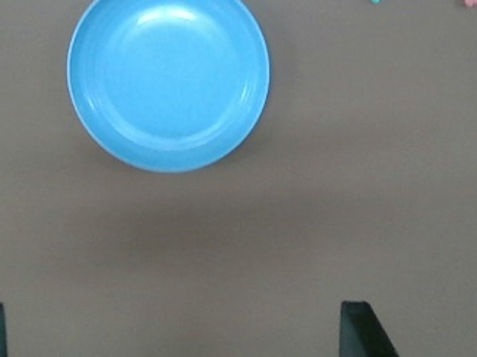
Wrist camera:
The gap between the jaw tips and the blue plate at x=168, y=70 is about 42.1 cm.
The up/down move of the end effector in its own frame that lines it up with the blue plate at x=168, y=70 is 5.5 cm up.
